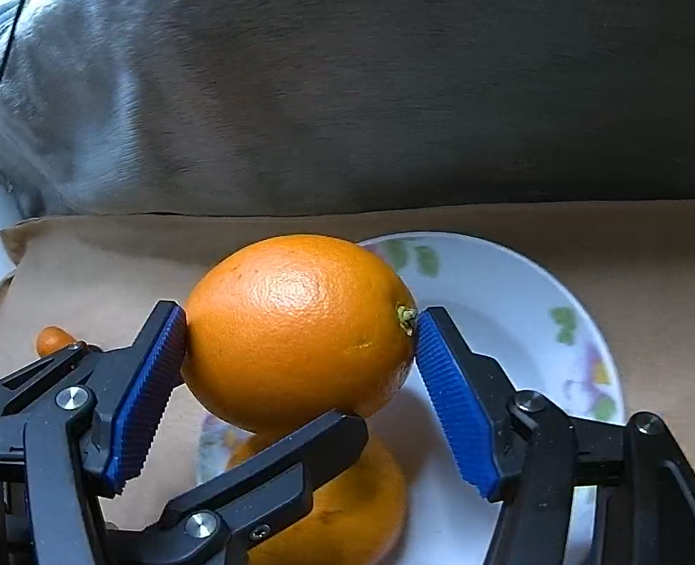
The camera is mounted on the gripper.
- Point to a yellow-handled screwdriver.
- No yellow-handled screwdriver in view, so I can't say.
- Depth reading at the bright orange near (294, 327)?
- 11.1 centimeters
